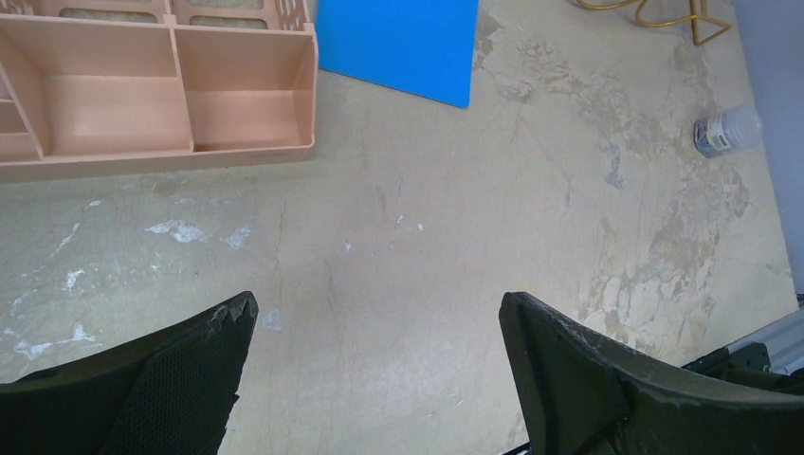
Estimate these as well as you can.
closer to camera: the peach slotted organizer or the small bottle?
The peach slotted organizer.
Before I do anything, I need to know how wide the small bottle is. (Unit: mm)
53mm.
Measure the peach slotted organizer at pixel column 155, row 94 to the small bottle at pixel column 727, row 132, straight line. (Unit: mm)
643mm.
